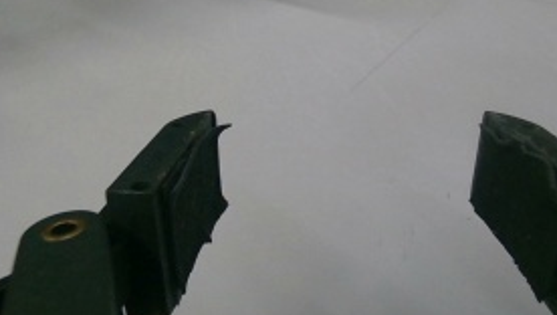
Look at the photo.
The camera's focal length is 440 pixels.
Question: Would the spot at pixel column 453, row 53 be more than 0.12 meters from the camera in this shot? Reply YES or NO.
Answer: YES

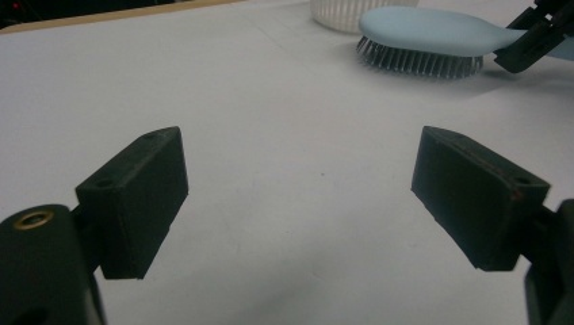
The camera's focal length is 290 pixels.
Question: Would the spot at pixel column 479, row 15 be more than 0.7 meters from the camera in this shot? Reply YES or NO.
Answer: NO

